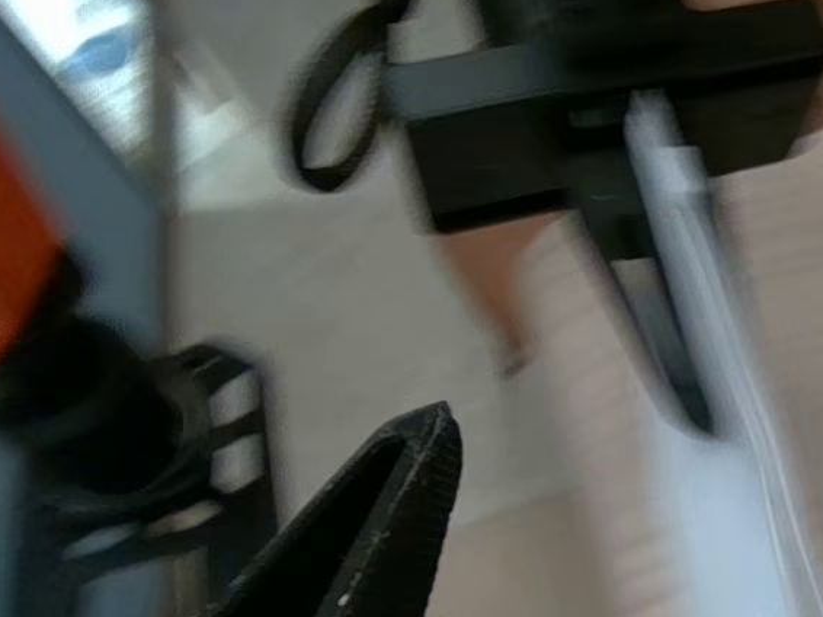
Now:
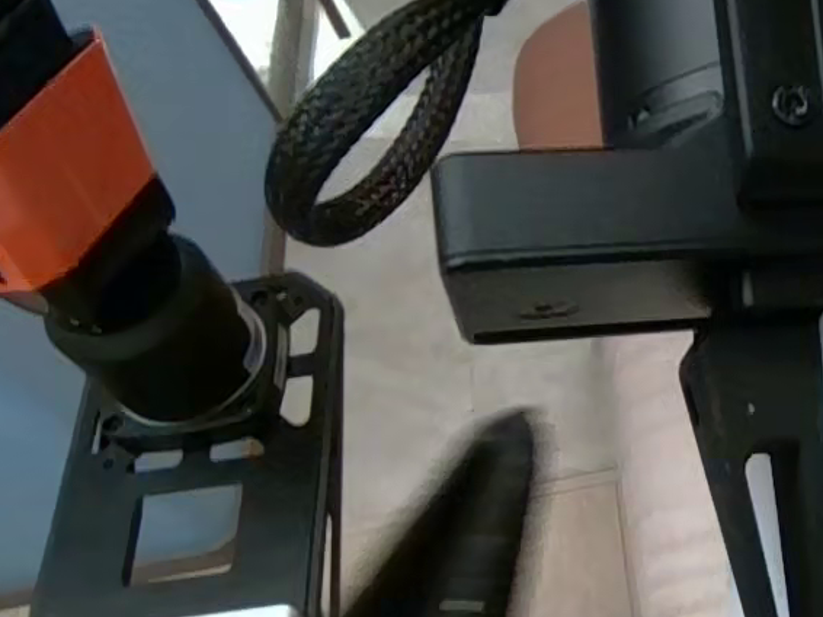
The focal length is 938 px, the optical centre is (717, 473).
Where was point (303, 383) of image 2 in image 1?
[234, 450]
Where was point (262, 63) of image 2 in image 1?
[124, 147]
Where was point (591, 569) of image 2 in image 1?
[528, 610]
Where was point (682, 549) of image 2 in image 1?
[647, 543]
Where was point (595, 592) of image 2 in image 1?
out of view
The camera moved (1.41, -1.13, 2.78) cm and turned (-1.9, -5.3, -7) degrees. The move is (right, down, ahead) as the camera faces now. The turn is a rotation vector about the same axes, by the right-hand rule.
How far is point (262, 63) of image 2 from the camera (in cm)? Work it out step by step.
Match in image 1: (124, 147)
Lens distortion: too large to triangulate
Estimated depth ~ 163.9 cm
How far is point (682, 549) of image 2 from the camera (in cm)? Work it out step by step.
Match in image 1: (647, 543)
Lens distortion: small
With the camera's turn undone = (647, 543) rotated by (1.9, 5.3, 7) degrees = (728, 508)
Shift in x = 728 - 682 = 46 px
Pixels from centre = 728 - 717 = 11 px
Depth = (focal length * move right - pixels from centre * move ahead) / shift = (938 * 1.41 - 11 * 2.78) / 46 = (1322.58 - 30.58) / 46 = 1292 / 46 = 28.1 cm
